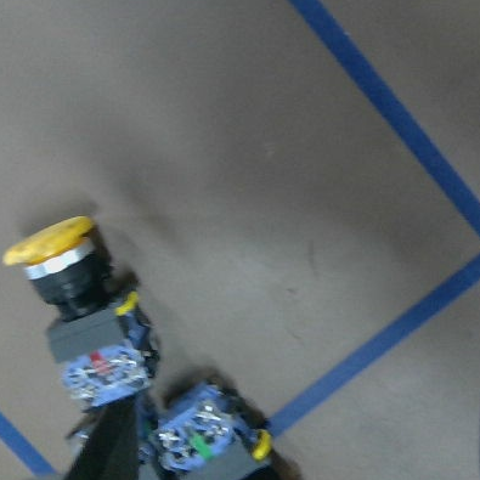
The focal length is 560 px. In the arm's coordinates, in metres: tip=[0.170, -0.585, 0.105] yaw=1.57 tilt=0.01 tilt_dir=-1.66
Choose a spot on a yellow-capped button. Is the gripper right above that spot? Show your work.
Yellow-capped button: pixel (66, 233)
Going straight down, the gripper lands at: (299, 300)
Gap right in the image ≈ -0.102 m
Gap up in the image ≈ 0.037 m
Image right, in the arm's axes = (cos(yaw), sin(yaw)) = (cos(1.57), sin(1.57)) = (0.001, 1.000)
Image up, in the arm's axes = (-sin(yaw), cos(yaw)) = (-1.000, 0.001)
Move = gap right · image right + gap up · image up = -0.102 · (0.001, 1.000) + 0.037 · (-1.000, 0.001) = (-0.037, -0.102) m
Goal = tip + move = (0.170, -0.585) + (-0.037, -0.102) = (0.133, -0.687) m
Distance to move = √((-0.037)² + (-0.102)²) = 0.109 m
Lined up (within 0.02 m)? 0.109 ≥ 0.02, so no
